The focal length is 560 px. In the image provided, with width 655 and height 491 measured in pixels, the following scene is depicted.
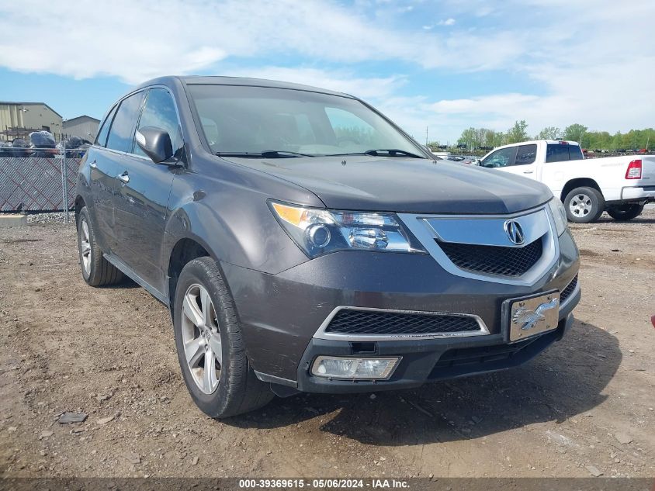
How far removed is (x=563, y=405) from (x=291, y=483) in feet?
5.16

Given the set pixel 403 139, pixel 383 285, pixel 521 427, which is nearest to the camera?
pixel 383 285

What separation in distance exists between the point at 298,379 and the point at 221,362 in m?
0.45

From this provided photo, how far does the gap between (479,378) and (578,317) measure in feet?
5.43

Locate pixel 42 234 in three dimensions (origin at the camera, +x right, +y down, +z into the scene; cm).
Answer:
(-482, -18, 947)

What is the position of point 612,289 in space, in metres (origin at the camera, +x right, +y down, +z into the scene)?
(2.79, 0.43, 5.49)

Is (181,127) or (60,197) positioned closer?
(181,127)

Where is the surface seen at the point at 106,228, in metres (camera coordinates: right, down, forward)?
(-1.74, -0.13, 4.42)

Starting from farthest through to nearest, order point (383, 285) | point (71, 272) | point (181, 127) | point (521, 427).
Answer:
point (71, 272) > point (181, 127) > point (521, 427) > point (383, 285)

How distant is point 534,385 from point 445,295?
1.38 m

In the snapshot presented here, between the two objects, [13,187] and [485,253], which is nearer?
[485,253]

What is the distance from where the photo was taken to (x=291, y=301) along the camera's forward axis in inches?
87.0

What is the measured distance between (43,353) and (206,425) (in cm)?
157

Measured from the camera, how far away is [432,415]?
2861 millimetres

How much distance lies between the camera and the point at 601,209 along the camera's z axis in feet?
37.2

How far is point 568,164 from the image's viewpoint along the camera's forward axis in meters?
11.7

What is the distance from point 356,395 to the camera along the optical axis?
10.1 feet

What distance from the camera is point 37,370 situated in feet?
11.1

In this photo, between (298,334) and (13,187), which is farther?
(13,187)

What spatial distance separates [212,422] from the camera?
277cm

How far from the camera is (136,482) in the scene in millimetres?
2276

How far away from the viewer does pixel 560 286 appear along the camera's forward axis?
2.66m

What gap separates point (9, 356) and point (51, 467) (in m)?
1.51
